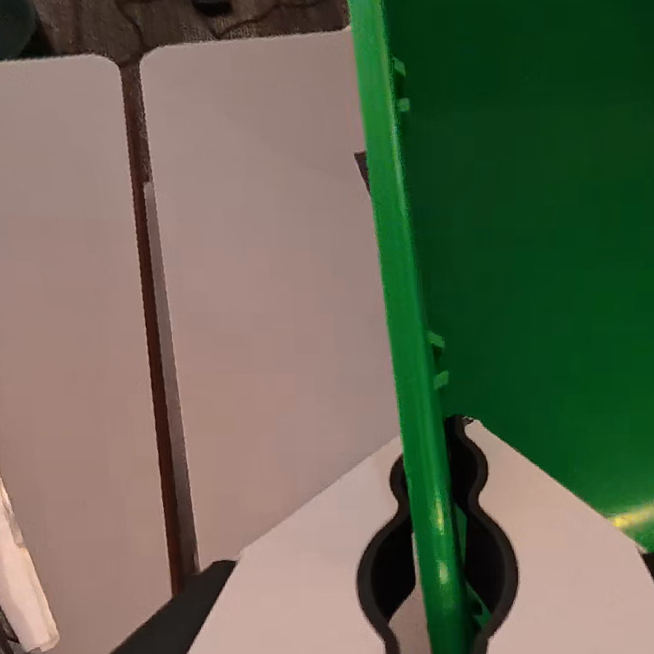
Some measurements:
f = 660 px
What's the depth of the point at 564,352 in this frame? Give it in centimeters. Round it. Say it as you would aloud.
nineteen centimetres

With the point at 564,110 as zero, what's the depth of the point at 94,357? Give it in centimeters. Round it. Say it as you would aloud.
twenty-one centimetres

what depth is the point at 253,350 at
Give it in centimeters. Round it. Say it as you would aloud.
forty-three centimetres

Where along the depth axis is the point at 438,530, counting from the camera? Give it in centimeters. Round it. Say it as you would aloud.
ten centimetres

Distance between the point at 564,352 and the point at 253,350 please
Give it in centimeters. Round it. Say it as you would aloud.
twenty-six centimetres

